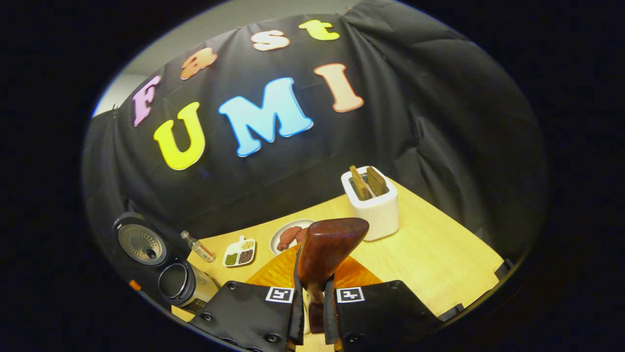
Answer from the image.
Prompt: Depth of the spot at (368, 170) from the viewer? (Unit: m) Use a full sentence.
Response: In this image, the depth of the spot at (368, 170) is roughly 0.438 metres.

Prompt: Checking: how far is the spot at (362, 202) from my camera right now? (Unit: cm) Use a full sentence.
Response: The spot at (362, 202) sits 35.7 centimetres from the camera.

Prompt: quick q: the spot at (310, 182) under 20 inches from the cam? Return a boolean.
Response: false

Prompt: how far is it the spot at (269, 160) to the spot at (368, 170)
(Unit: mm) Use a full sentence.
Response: A string stretched from the spot at (269, 160) to the spot at (368, 170) would measure 430 millimetres.

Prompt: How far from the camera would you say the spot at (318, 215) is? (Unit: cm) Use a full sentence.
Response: Looking through the camera, the spot at (318, 215) is about 62.5 centimetres away.

